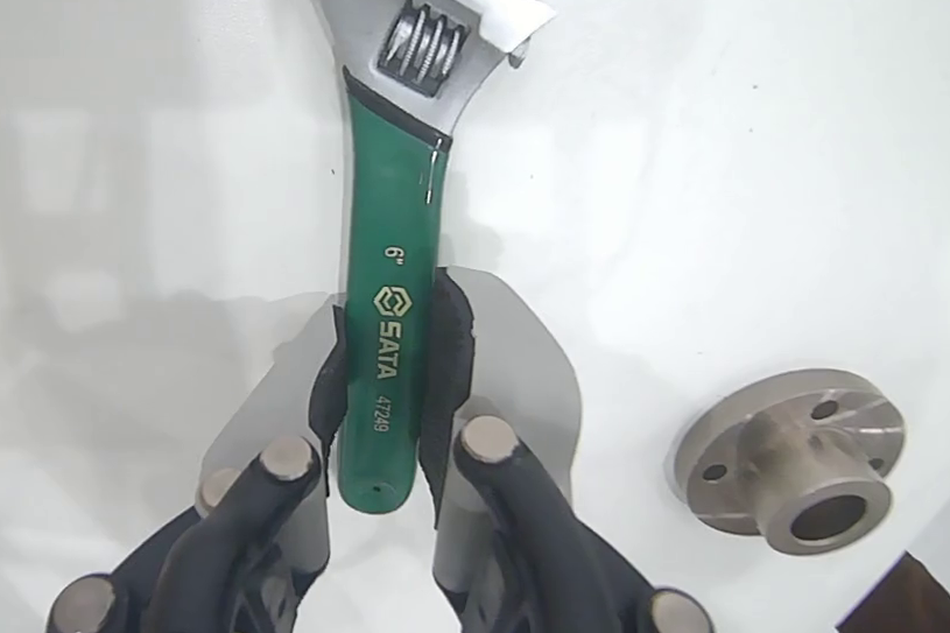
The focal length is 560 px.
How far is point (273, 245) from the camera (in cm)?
11.9
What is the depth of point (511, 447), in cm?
8.4
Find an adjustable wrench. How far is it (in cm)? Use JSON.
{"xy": [406, 107], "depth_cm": 9.0}
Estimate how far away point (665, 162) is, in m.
0.107
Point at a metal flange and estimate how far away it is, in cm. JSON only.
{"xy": [795, 483], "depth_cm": 12.5}
